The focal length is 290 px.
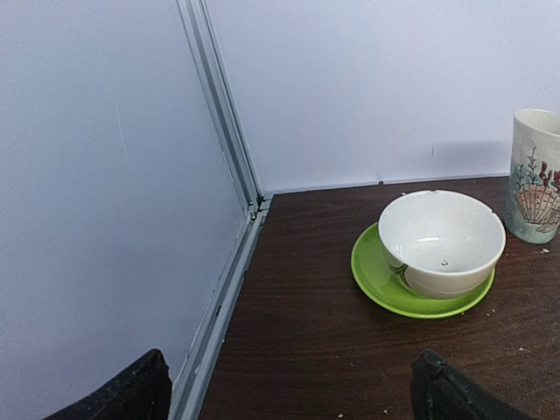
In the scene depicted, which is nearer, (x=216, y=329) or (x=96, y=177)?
(x=96, y=177)

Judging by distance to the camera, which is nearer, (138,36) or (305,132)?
(138,36)

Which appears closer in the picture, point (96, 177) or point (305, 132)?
point (96, 177)

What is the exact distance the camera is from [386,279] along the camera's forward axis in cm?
27.0

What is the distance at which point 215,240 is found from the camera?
0.404m

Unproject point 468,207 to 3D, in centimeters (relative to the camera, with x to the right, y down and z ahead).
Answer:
(17.9, -1.1, 25.3)

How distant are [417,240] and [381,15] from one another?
12.11 inches

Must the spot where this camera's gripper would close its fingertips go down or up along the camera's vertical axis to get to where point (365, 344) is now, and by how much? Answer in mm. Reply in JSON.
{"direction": "down", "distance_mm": 56}

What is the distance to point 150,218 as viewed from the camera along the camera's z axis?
0.894ft

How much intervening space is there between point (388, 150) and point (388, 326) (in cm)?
29.4

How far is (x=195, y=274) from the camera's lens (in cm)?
34.3

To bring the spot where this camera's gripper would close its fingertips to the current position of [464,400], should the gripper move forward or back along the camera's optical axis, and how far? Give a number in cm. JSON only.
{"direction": "back", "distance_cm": 3.5}

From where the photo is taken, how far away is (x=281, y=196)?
1.545 feet

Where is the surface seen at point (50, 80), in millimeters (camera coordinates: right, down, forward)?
(-176, -102, 153)

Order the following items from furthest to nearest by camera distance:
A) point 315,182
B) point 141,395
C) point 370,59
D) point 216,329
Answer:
1. point 315,182
2. point 370,59
3. point 216,329
4. point 141,395

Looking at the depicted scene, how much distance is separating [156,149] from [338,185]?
303 millimetres

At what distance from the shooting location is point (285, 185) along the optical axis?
1.669 ft

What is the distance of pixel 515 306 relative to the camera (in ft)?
0.701

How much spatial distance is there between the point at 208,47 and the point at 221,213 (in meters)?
0.251

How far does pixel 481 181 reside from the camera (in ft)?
1.282

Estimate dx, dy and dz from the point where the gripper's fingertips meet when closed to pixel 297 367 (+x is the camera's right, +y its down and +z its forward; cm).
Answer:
(0.8, 7.3, 13.6)

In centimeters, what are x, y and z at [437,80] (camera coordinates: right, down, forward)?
(22.1, -20.4, 36.4)

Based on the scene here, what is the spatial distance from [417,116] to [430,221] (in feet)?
0.683

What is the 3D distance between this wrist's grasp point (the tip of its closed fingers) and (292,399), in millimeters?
145

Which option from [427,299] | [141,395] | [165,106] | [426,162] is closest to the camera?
[141,395]

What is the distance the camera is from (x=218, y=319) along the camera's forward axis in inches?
11.69

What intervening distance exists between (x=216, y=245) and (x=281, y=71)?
272mm
